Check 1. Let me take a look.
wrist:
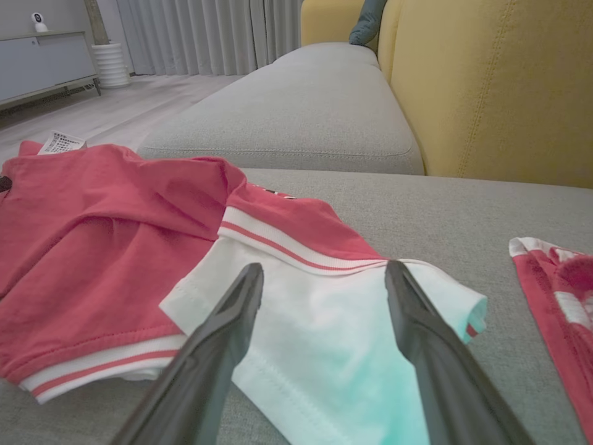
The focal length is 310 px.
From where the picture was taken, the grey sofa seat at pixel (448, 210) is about 11 in away.
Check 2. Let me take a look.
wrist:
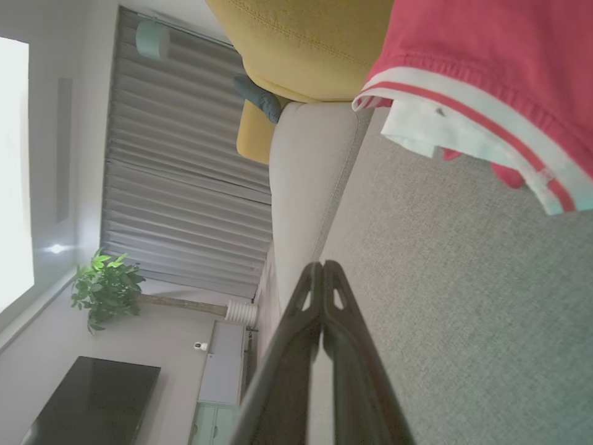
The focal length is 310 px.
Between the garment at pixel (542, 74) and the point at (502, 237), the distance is 3 in.
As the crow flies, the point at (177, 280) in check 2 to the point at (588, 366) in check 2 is 184 in.
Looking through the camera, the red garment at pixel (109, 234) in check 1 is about 7 in away.
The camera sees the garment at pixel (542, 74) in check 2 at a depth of 4 in.
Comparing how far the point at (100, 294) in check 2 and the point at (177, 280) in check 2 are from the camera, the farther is the point at (177, 280) in check 2.
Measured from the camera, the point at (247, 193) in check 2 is 156 in away.
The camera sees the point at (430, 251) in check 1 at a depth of 9 in.
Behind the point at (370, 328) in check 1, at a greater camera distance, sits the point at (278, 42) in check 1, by 129 in.
